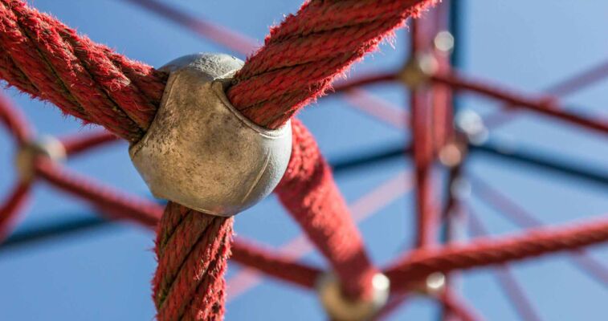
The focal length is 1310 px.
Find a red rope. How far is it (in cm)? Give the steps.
Pixel: (154, 213)
Edge pixels: (38, 170), (313, 281)
Span in pixels = sqrt((313 - 38)**2 + (281 - 170)**2) = 297 px
Physical span ~ 38.0 cm
Depth = focal length * physical span / span in pixels = 1310 * 38.0 / 297 = 167.6 cm
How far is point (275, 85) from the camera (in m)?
0.988
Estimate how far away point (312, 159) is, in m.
1.141
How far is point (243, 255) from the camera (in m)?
1.543
